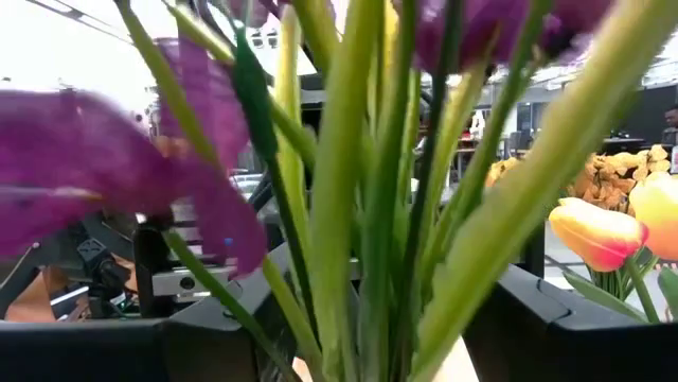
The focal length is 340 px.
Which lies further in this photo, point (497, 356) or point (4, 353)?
point (497, 356)

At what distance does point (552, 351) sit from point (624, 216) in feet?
0.513

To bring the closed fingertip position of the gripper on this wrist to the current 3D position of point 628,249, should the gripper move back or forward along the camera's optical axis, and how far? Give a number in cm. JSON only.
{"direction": "forward", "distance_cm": 5.9}

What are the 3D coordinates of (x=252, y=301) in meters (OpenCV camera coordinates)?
(-0.018, 0.022, 0.068)

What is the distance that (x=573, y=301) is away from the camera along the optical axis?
0.064 metres

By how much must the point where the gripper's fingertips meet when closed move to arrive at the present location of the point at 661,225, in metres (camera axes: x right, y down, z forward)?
(0.154, -0.002, 0.066)

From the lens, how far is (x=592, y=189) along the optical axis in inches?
14.95

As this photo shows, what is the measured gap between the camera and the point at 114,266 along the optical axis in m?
0.704

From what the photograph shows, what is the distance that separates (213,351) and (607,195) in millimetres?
446

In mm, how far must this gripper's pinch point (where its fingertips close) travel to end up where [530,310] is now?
51

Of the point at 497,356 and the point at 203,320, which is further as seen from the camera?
the point at 497,356

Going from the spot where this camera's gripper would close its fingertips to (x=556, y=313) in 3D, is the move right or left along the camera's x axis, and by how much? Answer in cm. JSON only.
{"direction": "right", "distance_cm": 2.8}

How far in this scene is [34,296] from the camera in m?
0.976

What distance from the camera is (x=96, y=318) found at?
0.680 metres

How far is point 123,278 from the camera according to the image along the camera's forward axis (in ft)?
2.328

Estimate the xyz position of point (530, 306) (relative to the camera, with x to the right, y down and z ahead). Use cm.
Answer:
(3.6, 2.2, 6.6)

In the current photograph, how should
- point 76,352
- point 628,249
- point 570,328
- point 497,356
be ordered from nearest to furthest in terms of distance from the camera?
1. point 76,352
2. point 570,328
3. point 497,356
4. point 628,249

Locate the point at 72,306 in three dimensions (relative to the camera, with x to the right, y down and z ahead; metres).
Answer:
(-0.861, 0.360, 1.077)

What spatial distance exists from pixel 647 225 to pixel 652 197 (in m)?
0.015

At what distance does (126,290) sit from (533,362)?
0.831 meters

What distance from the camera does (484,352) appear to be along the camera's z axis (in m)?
0.084

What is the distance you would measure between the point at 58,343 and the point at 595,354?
0.070 metres

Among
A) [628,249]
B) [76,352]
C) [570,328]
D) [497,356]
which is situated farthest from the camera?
[628,249]

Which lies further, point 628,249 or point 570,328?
point 628,249

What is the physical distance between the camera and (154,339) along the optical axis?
0.038 m

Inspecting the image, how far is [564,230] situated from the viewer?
7.68 inches
